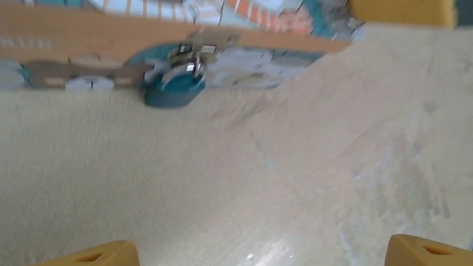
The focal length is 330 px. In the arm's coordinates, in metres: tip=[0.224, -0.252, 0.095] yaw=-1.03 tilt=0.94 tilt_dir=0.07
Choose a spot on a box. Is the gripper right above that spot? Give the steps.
Box: pixel (117, 24)
Going straight down, the gripper lands at: (168, 250)
Offset right in the image ≈ -0.045 m
Offset up in the image ≈ 0.068 m
Image right, in the arm's axes = (cos(yaw), sin(yaw)) = (cos(-1.03), sin(-1.03)) = (0.515, -0.857)
Image up, in the arm's axes = (-sin(yaw), cos(yaw)) = (0.857, 0.515)
Move = offset right · image right + offset up · image up = -0.045 · (0.515, -0.857) + 0.068 · (0.857, 0.515) = (0.035, 0.074) m
Goal = tip + move = (0.224, -0.252) + (0.035, 0.074) = (0.259, -0.178) m
Distance to move = √(0.035² + 0.074²) = 0.082 m
Lined up (within 0.02 m)? 0.082 ≥ 0.02, so no
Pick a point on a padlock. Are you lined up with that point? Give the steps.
Padlock: pixel (175, 83)
Going straight down, the gripper lands at: (168, 250)
Offset right in the image ≈ -0.014 m, after correcting for the viewing angle (in raw pixels, the point is right of the landing spot)
Offset up in the image ≈ 0.075 m
Image right, in the arm's axes = (cos(yaw), sin(yaw)) = (cos(-1.03), sin(-1.03)) = (0.515, -0.857)
Image up, in the arm's axes = (-sin(yaw), cos(yaw)) = (0.857, 0.515)
Move = offset right · image right + offset up · image up = -0.014 · (0.515, -0.857) + 0.075 · (0.857, 0.515) = (0.057, 0.051) m
Goal = tip + move = (0.224, -0.252) + (0.057, 0.051) = (0.281, -0.201) m
Distance to move = √(0.057² + 0.051²) = 0.076 m
Lined up (within 0.02 m)? 0.076 ≥ 0.02, so no
